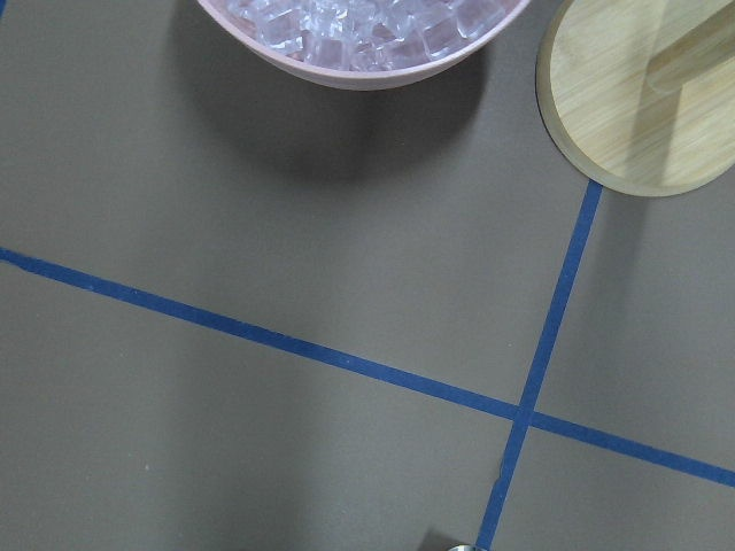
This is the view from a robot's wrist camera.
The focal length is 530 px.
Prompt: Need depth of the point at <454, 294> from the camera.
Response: 0.344 metres

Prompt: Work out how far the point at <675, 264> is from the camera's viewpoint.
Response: 0.348 metres

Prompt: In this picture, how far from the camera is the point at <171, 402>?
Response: 0.338 metres

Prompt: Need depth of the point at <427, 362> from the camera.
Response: 0.343 metres

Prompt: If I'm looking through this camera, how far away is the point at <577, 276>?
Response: 0.346 metres

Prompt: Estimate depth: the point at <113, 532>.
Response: 0.336 metres

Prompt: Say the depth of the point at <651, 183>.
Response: 0.337 metres

